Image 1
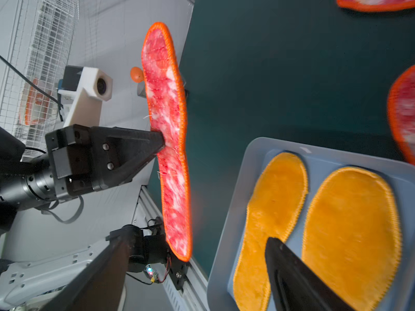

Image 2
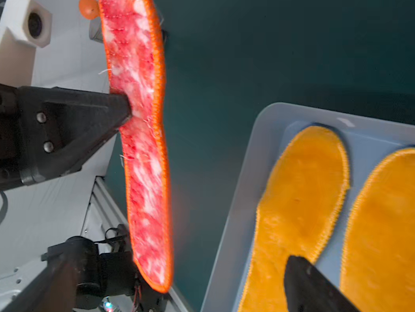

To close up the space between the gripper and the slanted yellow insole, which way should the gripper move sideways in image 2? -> Right.
